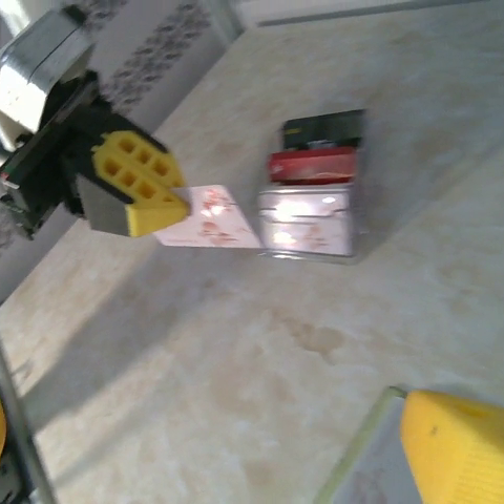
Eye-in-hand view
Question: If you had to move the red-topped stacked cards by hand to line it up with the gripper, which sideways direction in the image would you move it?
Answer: Left.

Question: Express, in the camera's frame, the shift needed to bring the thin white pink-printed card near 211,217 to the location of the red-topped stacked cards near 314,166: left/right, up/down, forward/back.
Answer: 0.098 m to the right, then 0.059 m up, then 0.126 m forward.

